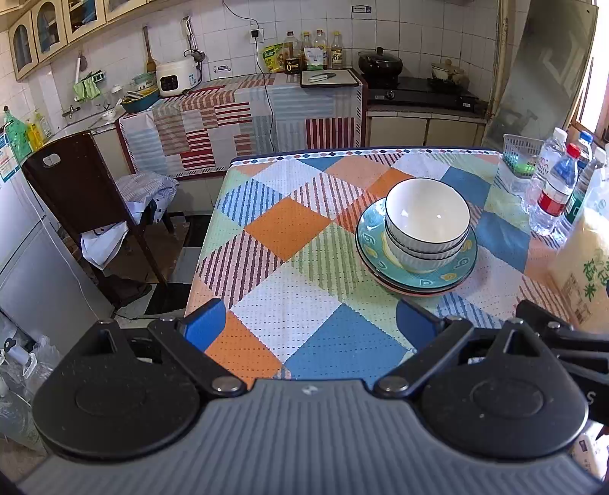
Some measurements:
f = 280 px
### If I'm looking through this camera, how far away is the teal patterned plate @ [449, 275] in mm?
Maybe 380 millimetres.

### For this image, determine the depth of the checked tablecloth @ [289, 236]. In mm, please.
The depth is 509 millimetres.

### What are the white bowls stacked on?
The white bowls are stacked on a teal patterned plate.

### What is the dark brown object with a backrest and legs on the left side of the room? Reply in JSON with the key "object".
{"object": "chair"}

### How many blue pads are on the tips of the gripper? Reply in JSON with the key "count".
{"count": 2}

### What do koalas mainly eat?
Eucalyptus leaves

